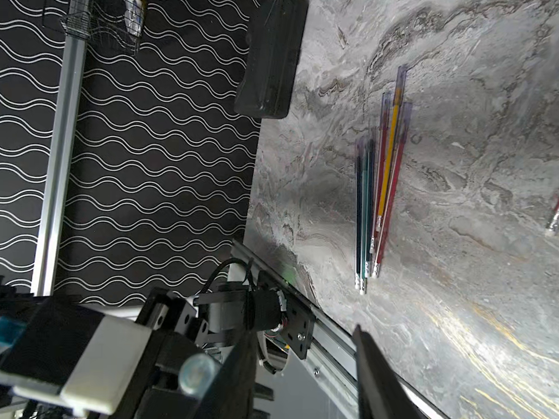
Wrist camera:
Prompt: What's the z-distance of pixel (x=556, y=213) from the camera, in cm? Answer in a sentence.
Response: Pixel (x=556, y=213) sits 19.6 centimeters from the camera.

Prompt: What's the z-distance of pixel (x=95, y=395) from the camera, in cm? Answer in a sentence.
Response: Pixel (x=95, y=395) sits 12.7 centimeters from the camera.

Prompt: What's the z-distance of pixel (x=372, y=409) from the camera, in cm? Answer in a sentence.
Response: Pixel (x=372, y=409) sits 6.7 centimeters from the camera.

